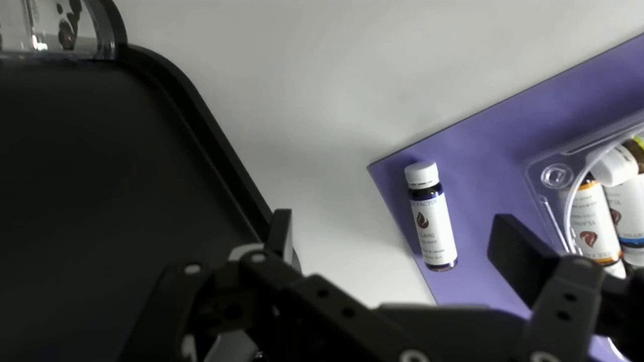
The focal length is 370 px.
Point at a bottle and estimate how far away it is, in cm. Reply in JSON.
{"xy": [433, 220], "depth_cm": 24.8}
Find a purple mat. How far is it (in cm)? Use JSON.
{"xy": [483, 151], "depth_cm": 25.4}
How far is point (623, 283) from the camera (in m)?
0.113
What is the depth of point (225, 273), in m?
0.115
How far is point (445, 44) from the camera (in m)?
0.241
